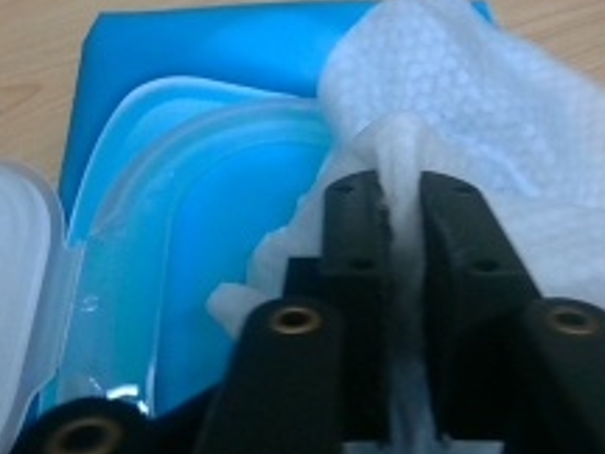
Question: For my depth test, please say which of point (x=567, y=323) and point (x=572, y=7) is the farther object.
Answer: point (x=572, y=7)

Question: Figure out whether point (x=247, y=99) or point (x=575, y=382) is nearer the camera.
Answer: point (x=575, y=382)

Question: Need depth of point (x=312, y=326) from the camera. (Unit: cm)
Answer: 7.2

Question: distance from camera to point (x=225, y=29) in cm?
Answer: 15.4

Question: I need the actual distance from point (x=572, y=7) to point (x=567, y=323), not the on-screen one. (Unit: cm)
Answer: 22.3

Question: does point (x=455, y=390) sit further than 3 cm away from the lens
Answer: Yes.

